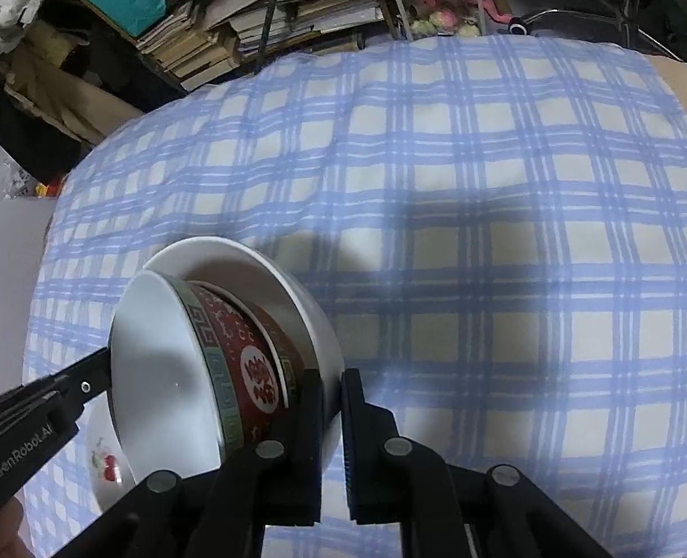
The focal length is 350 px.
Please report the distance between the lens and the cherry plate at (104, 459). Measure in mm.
About 243 mm.
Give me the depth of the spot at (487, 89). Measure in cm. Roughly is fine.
About 24 cm.
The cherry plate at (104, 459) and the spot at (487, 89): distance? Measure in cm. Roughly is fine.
About 47 cm.
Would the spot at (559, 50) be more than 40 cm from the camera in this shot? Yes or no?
No.
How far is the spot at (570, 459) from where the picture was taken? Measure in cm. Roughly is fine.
About 15 cm.
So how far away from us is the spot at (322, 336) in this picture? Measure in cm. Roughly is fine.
About 12 cm.
